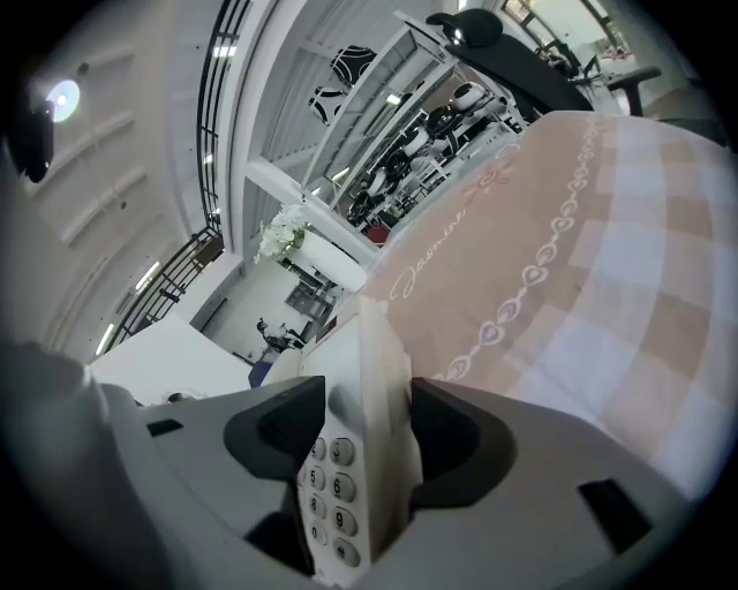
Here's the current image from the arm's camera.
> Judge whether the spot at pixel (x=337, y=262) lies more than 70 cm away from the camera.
No
